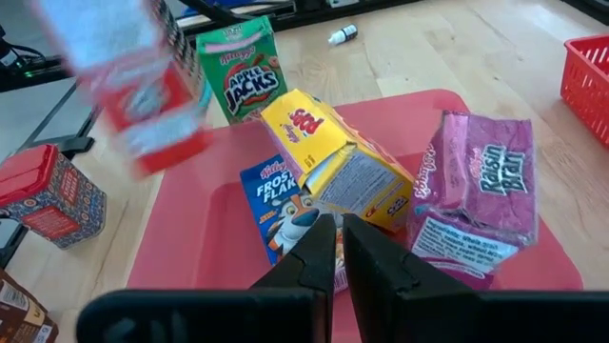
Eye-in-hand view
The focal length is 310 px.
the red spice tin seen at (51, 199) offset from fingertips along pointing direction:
14.7 centimetres.
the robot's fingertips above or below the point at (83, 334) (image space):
Above.
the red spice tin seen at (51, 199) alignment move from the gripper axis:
Left 23.5 centimetres / down 6.0 centimetres.
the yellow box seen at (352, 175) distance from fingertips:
6.7 centimetres.
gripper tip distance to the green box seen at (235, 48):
23.3 centimetres.
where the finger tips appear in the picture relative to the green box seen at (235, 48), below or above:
Below.
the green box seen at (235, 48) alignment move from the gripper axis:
Left 7.6 centimetres / up 6.4 centimetres.
